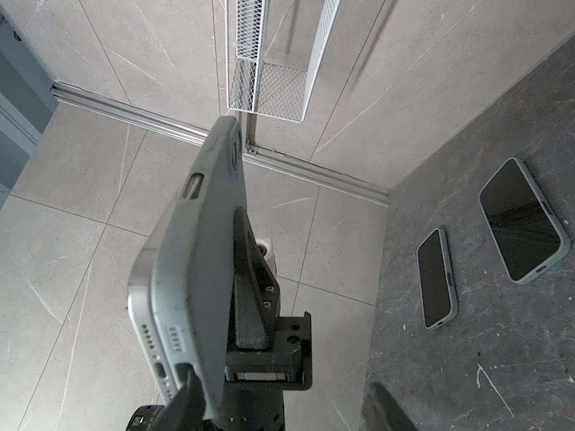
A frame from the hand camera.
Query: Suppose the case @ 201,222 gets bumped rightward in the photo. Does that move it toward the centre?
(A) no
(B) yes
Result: B
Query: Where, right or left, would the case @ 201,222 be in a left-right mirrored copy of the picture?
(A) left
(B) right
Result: B
